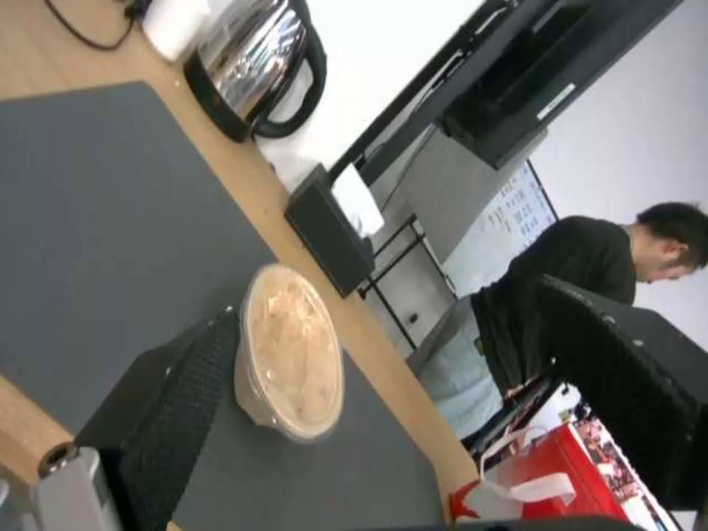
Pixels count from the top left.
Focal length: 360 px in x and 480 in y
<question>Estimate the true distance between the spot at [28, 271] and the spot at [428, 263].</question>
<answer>From the spot at [28, 271] to the spot at [428, 263] it is 282.5 cm.</answer>
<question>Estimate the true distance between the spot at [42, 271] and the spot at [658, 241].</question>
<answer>From the spot at [42, 271] to the spot at [658, 241] it is 159.0 cm.</answer>
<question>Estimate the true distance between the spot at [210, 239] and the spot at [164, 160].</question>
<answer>From the spot at [210, 239] to the spot at [164, 160] it is 9.7 cm.</answer>
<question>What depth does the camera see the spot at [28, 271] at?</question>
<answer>The depth of the spot at [28, 271] is 25.6 cm.</answer>
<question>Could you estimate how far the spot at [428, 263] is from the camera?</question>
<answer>The distance from the camera to the spot at [428, 263] comes out to 294.8 cm.</answer>
